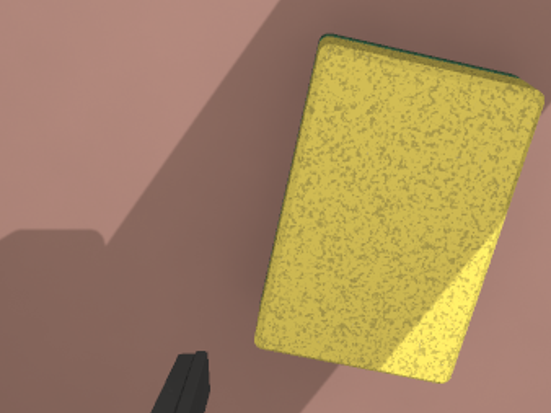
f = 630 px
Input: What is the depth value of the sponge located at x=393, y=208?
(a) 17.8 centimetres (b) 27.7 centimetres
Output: (a)
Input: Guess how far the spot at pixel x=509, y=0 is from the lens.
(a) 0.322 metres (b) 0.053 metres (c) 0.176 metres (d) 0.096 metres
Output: (c)
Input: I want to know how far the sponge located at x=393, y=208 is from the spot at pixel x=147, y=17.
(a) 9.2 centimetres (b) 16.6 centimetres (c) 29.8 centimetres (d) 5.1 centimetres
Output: (a)
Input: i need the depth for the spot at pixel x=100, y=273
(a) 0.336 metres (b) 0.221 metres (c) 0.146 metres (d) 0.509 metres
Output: (b)
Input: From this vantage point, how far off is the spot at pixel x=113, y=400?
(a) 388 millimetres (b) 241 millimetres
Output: (b)
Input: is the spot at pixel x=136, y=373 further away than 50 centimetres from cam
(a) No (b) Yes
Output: (a)
